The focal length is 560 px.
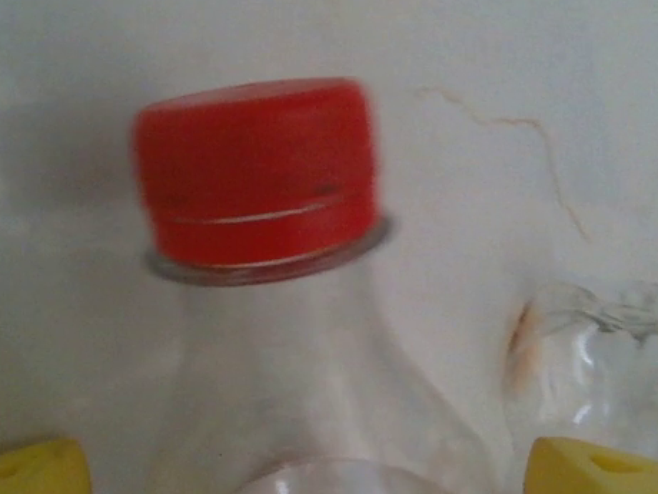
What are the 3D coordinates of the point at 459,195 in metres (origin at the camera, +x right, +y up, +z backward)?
(0.037, 0.014, -0.161)

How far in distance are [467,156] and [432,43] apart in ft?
0.11

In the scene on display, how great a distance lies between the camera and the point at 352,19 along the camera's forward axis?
0.12 meters

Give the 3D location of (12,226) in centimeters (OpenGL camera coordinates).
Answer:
(-4.6, 0.3, -8.0)

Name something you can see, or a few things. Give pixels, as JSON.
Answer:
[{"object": "red-labelled bottle", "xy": [296, 490]}, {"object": "clear crumpled bottle", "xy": [625, 361]}]

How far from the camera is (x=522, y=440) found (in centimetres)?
21.9

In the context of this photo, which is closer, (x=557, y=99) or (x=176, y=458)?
(x=176, y=458)

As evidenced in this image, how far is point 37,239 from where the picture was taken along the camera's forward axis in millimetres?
82

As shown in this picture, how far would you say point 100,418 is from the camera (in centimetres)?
9.4

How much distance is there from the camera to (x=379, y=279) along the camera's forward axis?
143mm

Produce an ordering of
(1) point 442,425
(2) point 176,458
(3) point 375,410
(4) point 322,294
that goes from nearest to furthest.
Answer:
(2) point 176,458 < (4) point 322,294 < (3) point 375,410 < (1) point 442,425

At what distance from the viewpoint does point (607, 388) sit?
0.555 ft

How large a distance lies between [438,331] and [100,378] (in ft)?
0.33

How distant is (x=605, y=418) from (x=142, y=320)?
14.5 centimetres

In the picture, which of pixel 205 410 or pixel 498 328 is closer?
pixel 205 410

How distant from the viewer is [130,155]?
3.57 inches

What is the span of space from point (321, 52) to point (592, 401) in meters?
0.13

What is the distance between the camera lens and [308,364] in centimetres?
12.8
